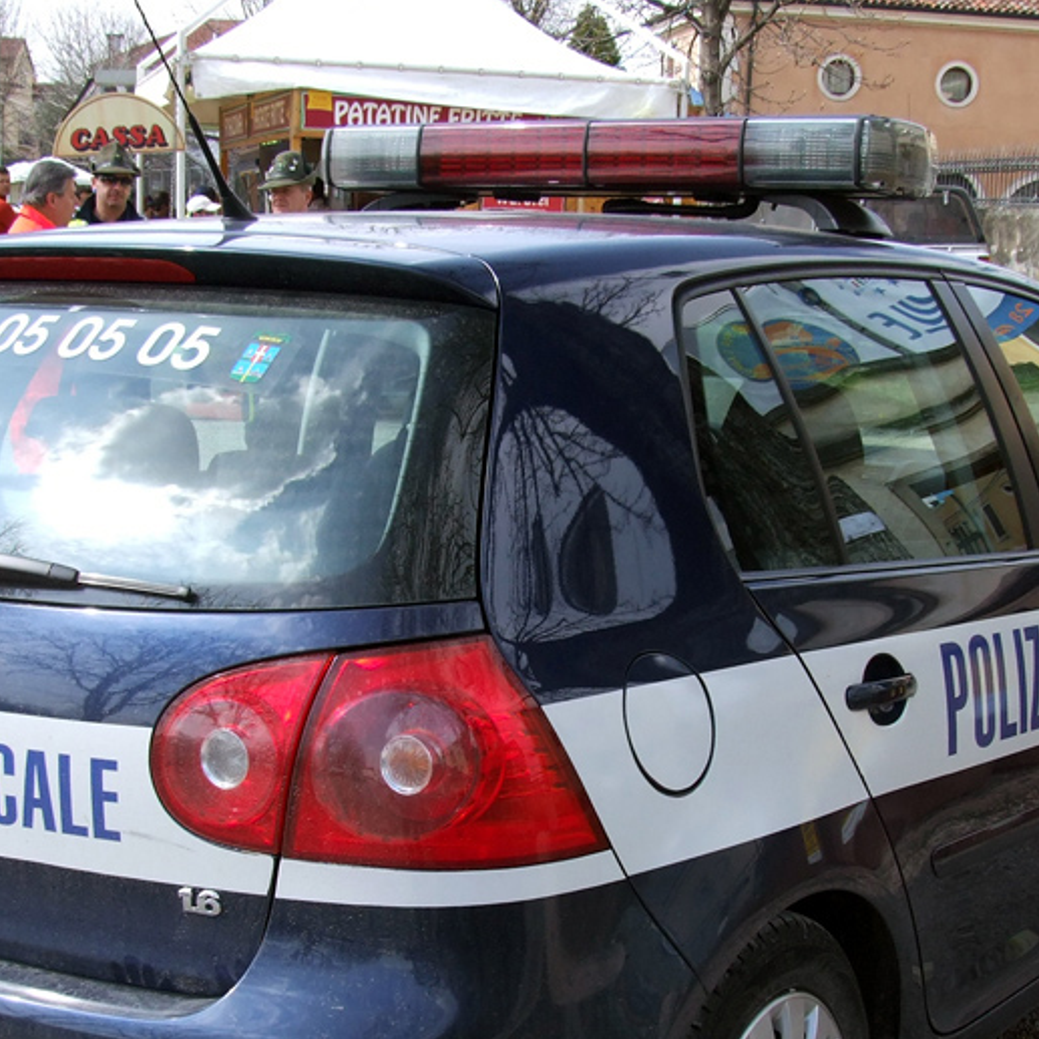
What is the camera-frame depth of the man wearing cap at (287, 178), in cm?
848.4
